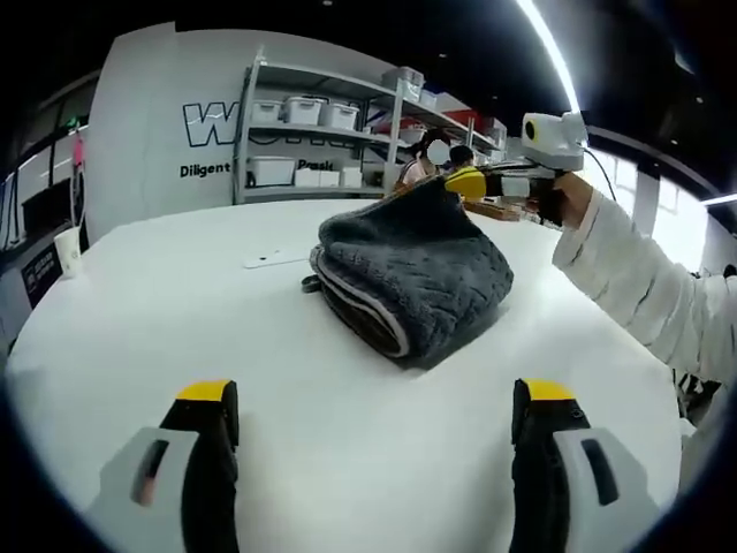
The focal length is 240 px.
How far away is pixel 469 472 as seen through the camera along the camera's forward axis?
0.306 feet

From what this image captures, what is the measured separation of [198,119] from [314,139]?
1.353 meters

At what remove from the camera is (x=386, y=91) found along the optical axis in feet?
6.628

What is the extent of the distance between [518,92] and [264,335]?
15.463ft

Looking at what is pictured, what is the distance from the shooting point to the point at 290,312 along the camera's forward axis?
0.727 ft

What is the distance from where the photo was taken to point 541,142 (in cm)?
19.6

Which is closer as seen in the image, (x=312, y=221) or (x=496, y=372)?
(x=496, y=372)

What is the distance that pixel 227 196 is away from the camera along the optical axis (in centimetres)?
204.7

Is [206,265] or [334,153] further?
[334,153]

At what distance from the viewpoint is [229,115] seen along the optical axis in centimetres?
170.5

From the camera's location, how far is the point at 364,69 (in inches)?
90.25

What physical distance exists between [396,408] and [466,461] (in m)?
0.057

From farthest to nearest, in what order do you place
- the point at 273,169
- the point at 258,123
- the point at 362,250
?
the point at 273,169
the point at 258,123
the point at 362,250

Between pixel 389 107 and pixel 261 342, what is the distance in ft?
11.141

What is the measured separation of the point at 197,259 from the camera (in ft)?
1.002

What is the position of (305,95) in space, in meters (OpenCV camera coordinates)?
(-0.738, -1.984, 2.043)

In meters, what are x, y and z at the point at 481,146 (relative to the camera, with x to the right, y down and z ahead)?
(2.121, -2.533, 3.928)
